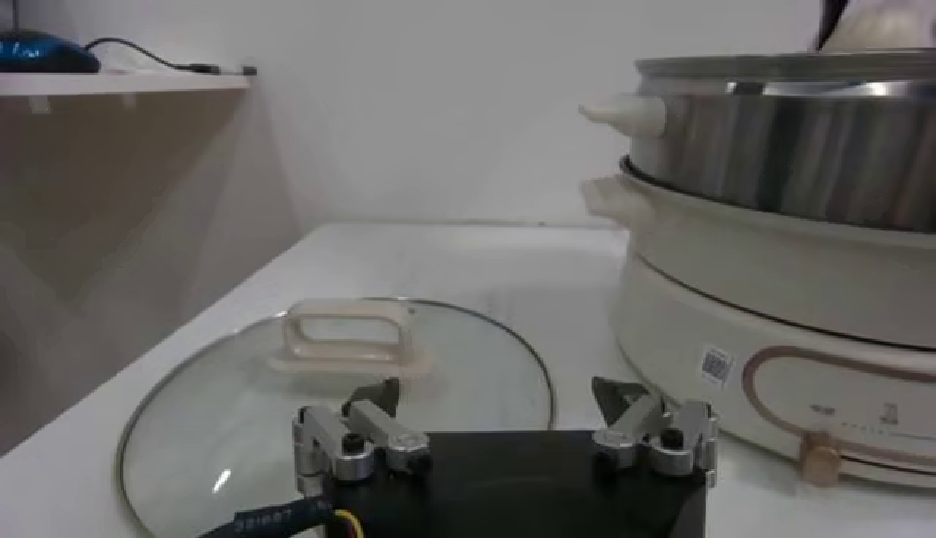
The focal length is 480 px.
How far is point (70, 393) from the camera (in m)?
0.931
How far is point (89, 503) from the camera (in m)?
0.258
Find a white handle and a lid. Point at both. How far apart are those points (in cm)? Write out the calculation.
White handle: at (395, 358), depth ≈ 32.8 cm
Lid: at (206, 443), depth ≈ 29.8 cm
Gap in the image plane ≈ 12.3 cm
Depth gap = 32.8 − 29.8 = 3.0 cm
Total distance = √(gap in the image plane² + depth gap²) = √(12.3² + 3.0²) = 12.7 cm
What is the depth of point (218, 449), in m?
0.293
